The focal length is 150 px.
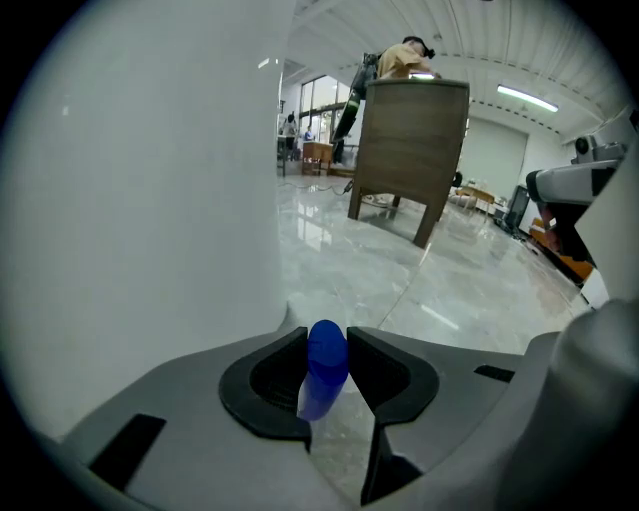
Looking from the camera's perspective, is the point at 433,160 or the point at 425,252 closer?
the point at 433,160

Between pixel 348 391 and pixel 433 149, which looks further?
pixel 433 149

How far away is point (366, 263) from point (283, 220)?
487mm

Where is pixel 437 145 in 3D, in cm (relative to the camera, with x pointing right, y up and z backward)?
(46.9, 44.2, -42.6)

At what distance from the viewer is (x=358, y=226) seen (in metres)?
0.791

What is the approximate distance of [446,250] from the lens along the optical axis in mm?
651

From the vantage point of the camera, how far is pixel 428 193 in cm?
53.3

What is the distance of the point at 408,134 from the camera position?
1.589 ft

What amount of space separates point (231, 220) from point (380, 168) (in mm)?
729

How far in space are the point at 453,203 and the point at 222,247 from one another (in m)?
4.405

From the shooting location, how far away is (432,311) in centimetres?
34.2

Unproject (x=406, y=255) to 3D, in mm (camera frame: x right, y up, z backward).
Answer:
(362, -1, -577)

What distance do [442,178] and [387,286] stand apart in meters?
0.505

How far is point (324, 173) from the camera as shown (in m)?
3.675

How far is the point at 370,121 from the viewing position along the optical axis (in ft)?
1.857

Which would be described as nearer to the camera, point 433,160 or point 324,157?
point 433,160

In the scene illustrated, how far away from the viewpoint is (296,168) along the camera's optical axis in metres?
3.187

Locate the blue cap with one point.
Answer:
[327, 349]
